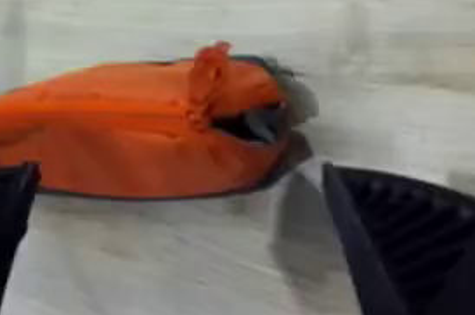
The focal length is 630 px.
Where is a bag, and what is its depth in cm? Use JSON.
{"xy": [137, 130], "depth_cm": 33.9}
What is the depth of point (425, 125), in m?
0.340
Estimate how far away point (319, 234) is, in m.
0.360
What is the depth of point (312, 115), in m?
0.371
